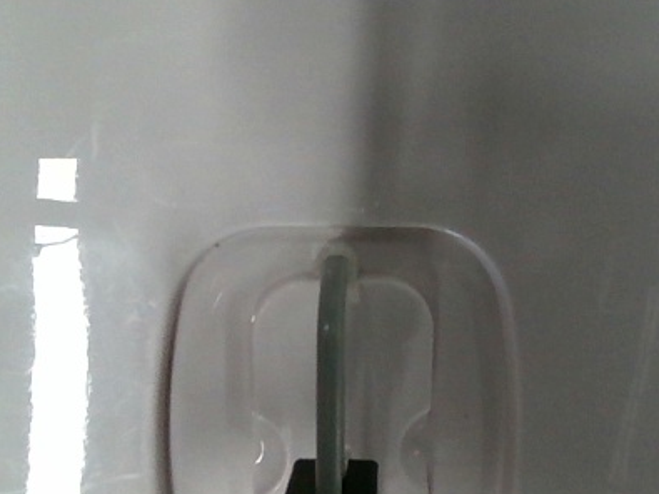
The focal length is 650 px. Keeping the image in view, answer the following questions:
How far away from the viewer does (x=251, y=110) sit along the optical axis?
0.669 feet

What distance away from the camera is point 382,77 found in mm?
204

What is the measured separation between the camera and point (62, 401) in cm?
21.0

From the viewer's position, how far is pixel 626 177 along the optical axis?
216 millimetres

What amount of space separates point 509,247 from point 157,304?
4.64 inches

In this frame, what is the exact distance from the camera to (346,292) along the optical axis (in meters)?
0.183

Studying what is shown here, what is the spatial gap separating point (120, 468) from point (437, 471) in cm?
10.4

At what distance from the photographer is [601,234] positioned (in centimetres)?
21.8

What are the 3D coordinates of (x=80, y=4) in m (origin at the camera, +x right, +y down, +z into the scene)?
(-0.073, -0.072, 0.197)

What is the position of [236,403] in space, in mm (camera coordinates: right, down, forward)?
(-29, 49, 206)

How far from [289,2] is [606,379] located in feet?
0.546

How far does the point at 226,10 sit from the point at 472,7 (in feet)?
0.252

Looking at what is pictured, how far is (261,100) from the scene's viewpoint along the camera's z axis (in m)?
0.203

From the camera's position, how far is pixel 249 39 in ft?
0.656

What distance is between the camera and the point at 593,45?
0.209 m

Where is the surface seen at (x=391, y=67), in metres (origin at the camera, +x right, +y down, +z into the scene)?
(0.020, -0.056, 0.204)

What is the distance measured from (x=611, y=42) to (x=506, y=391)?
12.3cm

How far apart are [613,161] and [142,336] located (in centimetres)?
16.7
